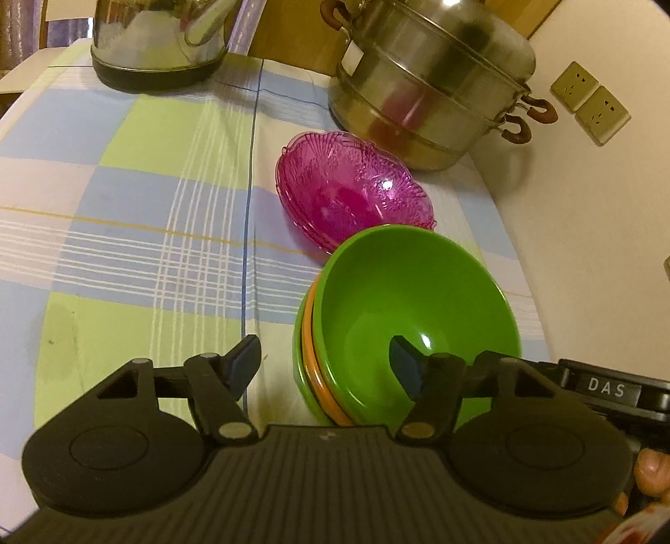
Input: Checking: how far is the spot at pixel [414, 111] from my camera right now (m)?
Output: 0.356 m.
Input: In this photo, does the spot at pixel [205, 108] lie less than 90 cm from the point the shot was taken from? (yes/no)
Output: Yes.
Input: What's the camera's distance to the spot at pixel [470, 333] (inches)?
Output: 8.0 in.
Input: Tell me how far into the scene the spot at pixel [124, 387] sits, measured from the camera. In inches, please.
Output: 3.0 in.
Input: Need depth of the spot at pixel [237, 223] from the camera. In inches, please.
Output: 11.8 in.
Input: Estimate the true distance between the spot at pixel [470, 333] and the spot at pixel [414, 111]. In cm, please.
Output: 28.9 cm.
